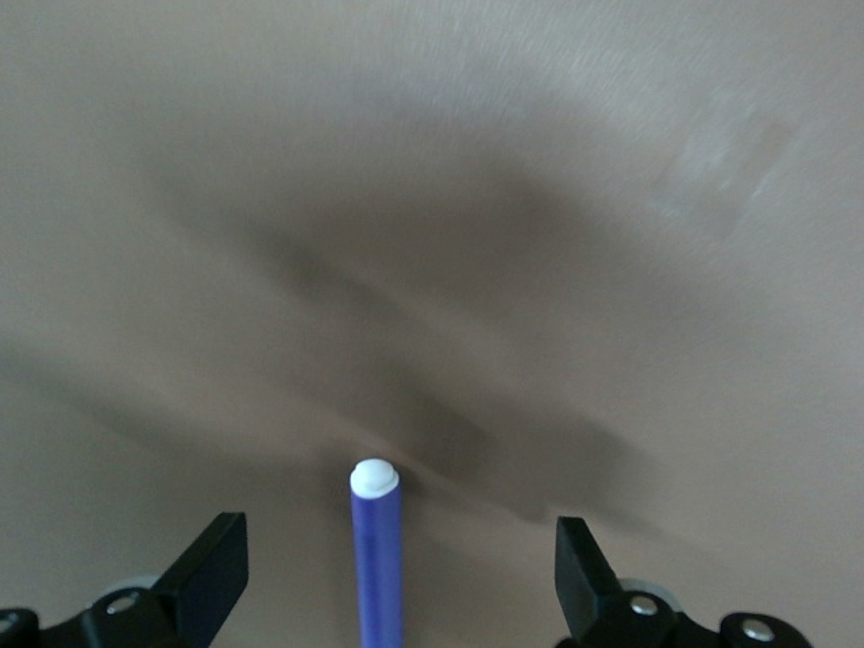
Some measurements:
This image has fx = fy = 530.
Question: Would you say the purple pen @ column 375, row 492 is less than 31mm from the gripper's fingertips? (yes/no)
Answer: yes

